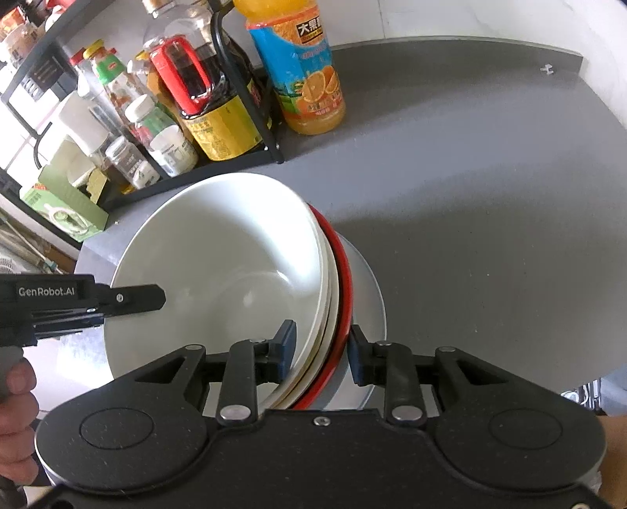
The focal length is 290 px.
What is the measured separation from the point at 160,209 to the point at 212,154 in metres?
0.208

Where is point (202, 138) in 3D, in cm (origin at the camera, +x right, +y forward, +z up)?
(-14.6, 31.8, 14.8)

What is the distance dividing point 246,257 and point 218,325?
0.175 ft

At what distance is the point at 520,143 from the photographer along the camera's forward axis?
285 millimetres

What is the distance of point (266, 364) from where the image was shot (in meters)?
0.094

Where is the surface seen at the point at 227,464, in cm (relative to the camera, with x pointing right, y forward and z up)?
(-1.7, 4.1, -3.7)

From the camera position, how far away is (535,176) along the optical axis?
26.2cm

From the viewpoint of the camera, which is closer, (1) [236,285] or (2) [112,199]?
(1) [236,285]

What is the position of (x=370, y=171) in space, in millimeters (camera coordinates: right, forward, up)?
(57, 318, 99)

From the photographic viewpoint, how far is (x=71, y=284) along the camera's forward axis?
11.2 centimetres

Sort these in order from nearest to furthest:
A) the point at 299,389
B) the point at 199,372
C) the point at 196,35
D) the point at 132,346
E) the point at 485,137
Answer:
1. the point at 199,372
2. the point at 299,389
3. the point at 132,346
4. the point at 196,35
5. the point at 485,137

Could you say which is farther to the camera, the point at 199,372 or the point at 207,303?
the point at 207,303

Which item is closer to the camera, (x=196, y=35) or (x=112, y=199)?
(x=196, y=35)

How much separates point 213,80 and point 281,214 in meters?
0.226

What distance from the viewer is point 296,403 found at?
110 mm

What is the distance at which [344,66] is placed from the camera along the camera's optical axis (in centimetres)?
41.4

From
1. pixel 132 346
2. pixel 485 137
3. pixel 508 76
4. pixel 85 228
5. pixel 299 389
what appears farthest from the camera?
pixel 85 228

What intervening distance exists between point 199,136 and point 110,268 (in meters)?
0.249

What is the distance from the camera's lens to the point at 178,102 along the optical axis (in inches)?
10.60

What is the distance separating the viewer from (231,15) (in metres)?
0.325

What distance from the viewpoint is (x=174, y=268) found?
183mm

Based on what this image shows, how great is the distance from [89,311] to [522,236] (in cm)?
35.3

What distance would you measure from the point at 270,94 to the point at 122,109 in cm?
22.2
